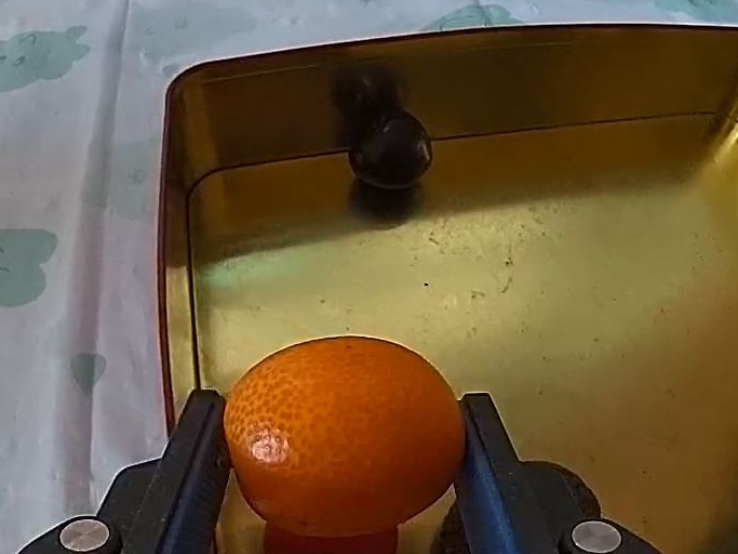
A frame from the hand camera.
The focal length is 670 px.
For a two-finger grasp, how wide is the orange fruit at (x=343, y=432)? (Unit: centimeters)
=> Around 3.7 cm.
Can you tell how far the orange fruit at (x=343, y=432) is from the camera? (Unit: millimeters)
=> Around 96 mm.
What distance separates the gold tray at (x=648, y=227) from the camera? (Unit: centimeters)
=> Around 22.0 cm.
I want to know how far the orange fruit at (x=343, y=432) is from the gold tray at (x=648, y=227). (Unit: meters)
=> Around 0.169 m.
